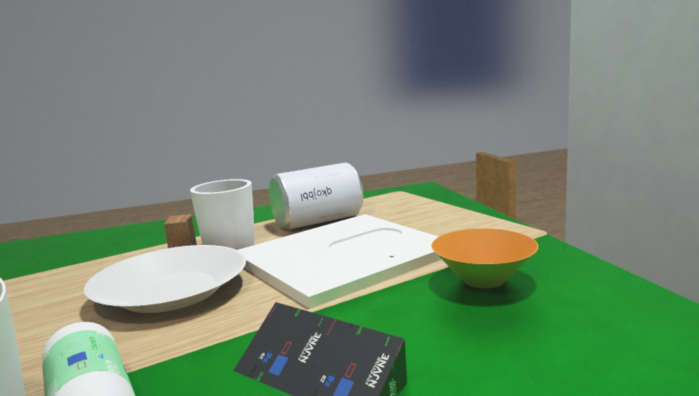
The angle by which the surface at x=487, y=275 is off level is 50°.
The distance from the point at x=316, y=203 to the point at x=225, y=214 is 13cm.
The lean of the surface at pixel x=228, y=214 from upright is 4°.
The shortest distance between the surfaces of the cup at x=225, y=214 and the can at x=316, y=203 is 4cm.
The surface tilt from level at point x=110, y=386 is 37°.
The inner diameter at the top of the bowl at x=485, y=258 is 9cm.
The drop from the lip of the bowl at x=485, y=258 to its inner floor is 3cm.
